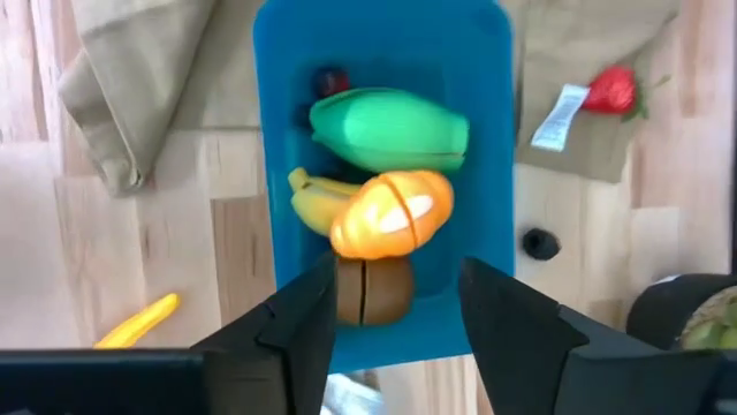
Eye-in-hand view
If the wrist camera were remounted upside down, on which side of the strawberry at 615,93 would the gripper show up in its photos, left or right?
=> right
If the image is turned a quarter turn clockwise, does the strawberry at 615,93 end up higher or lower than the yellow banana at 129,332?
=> lower
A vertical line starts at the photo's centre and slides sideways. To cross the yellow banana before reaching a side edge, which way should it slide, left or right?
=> left
